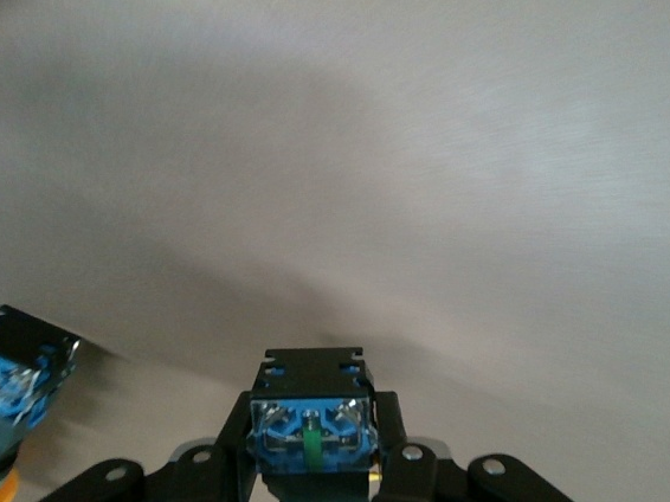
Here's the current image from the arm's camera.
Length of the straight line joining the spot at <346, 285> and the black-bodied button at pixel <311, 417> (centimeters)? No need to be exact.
7 centimetres
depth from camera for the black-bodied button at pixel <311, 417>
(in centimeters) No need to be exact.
12 centimetres
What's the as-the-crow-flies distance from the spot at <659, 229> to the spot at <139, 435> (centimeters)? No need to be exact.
23 centimetres
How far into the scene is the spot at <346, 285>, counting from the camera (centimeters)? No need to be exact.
18 centimetres
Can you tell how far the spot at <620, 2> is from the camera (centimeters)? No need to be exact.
15 centimetres
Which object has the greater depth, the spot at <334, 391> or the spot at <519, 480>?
the spot at <334, 391>
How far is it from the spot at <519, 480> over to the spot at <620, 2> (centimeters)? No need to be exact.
16 centimetres
